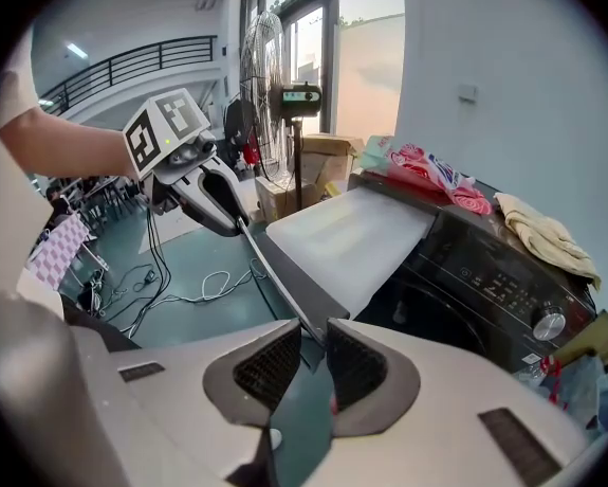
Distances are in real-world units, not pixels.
Q: distance between point <235, 170> and point <327, 280>? A rough figure will do.
=> 340 centimetres
In terms of distance from the camera, does point <339, 269> exceed point <437, 209>? Yes or no?
=> No
What's the z-distance of point <235, 170> from the camera? A rough figure will do.
=> 290 centimetres
Looking at this photo, what's the depth of point <381, 226>? A rough figure will do.
=> 24 centimetres
Tell me if point <389, 209> is beyond 10 centimetres from the camera. Yes or no?
=> Yes
Point <327, 280>: less than 30 centimetres from camera? Yes or no?
=> Yes
Checking: how far is point <182, 190> from my camera right now? A rough figure will do.
=> 16 centimetres
